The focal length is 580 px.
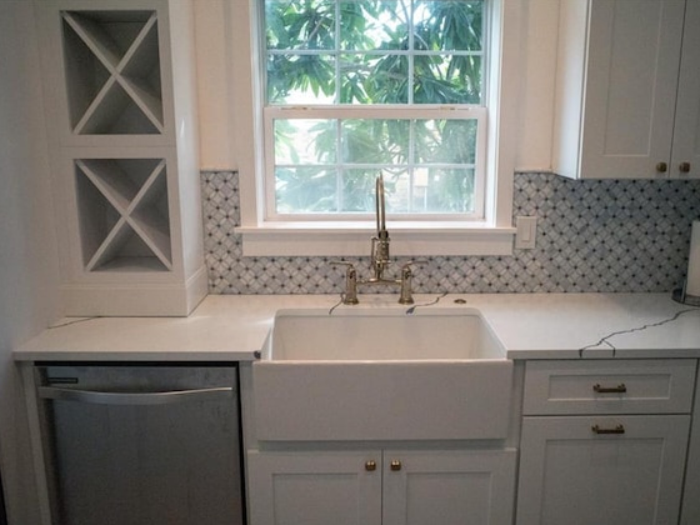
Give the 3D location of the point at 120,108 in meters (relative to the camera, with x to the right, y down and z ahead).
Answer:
(-0.79, -0.53, 2.03)

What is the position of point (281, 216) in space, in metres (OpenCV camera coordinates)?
(-0.26, -0.18, 2.27)

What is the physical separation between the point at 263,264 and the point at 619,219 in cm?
135

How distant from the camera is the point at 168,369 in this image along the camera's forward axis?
1663 millimetres

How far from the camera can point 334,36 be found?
216cm

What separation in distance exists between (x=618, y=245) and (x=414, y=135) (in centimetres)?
88

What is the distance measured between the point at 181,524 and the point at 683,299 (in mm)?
1854

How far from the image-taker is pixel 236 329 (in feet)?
5.98

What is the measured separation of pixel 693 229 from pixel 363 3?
144cm

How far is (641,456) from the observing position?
5.58ft

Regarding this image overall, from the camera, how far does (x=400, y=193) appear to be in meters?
2.27

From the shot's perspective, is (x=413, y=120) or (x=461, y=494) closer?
(x=461, y=494)

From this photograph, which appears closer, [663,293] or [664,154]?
[664,154]

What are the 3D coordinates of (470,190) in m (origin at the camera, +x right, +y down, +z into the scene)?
(0.47, -0.28, 2.27)

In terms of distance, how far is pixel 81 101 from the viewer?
192cm

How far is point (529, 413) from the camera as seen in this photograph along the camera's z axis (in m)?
1.68

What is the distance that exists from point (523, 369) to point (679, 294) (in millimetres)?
887

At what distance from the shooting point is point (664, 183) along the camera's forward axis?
2.12 metres

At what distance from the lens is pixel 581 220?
216 centimetres

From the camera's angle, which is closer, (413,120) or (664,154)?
(664,154)

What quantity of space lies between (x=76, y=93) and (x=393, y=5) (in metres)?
1.14
